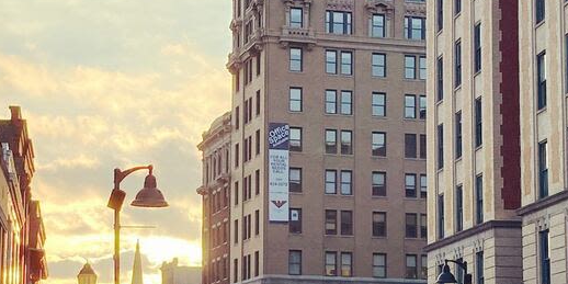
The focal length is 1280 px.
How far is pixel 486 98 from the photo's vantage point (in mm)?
60686

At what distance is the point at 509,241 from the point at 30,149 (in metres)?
26.7

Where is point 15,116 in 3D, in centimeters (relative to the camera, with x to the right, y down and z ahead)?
(-1307, -123, 6232)

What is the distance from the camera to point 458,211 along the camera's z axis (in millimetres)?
64679

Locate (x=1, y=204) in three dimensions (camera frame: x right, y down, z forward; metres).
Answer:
(-10.21, 2.26, 46.09)

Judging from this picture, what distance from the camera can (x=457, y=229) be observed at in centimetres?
6464

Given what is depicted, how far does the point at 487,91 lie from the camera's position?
6061cm

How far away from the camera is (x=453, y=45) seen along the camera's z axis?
6619cm

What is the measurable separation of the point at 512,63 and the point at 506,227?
25.0 feet

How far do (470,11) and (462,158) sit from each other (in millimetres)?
7209

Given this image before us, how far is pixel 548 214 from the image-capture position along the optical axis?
169 feet

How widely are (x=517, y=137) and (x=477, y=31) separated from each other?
252 inches

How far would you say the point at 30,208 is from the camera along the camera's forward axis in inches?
3083

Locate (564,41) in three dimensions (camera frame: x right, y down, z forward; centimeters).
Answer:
(1107, -398, 5126)

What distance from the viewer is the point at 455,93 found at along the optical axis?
65.5m

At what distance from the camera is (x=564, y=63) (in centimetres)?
5107
